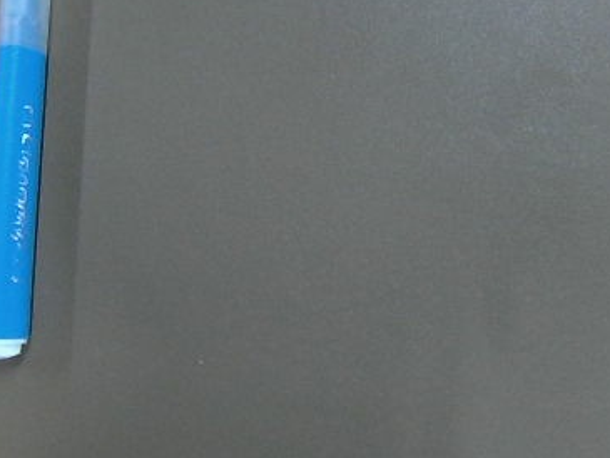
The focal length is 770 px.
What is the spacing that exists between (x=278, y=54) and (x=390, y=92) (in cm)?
3.9

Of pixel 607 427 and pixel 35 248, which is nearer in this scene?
pixel 607 427

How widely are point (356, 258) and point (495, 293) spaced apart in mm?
46

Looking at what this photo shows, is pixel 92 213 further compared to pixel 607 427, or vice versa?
pixel 92 213

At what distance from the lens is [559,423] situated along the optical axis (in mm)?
236

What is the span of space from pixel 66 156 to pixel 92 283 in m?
0.043

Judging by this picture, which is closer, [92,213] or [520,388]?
[520,388]

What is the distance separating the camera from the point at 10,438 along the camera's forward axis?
0.838ft

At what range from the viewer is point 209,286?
0.827ft

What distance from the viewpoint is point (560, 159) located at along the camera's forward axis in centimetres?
24.2

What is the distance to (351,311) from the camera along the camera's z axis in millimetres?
246

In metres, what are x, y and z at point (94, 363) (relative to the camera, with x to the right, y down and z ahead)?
(-0.068, 0.044, 0.254)

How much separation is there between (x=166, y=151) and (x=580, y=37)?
140mm

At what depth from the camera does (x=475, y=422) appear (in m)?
0.239

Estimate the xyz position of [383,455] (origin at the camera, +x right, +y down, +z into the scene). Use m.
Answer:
(0.025, 0.072, 0.241)

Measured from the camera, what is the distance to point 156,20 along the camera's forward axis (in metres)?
0.261

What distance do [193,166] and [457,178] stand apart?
86mm

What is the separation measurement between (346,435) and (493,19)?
0.467 feet

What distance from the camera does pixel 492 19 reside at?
248mm

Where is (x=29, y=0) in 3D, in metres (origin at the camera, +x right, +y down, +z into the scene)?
(-0.088, -0.074, 0.258)

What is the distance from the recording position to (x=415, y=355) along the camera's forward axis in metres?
0.243
